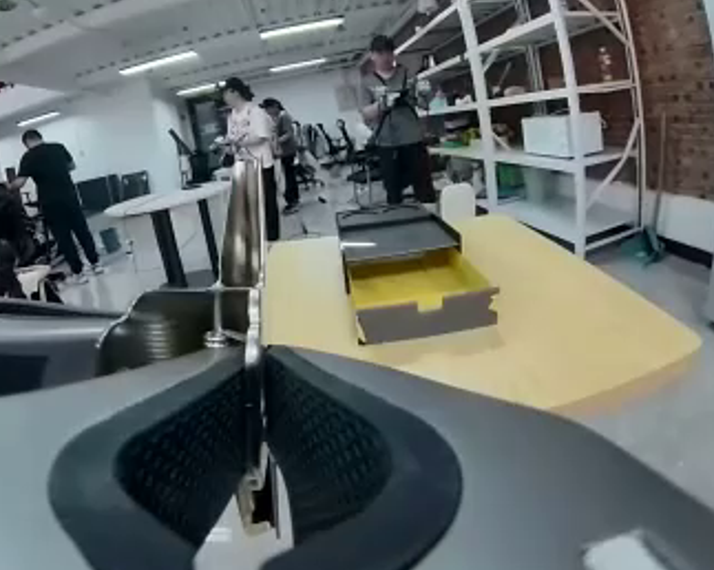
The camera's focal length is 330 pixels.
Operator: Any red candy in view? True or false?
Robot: false
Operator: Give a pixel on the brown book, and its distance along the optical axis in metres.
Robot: I don't see the brown book anywhere in the frame.
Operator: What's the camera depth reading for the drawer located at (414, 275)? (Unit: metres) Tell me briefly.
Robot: Around 1.6 m.
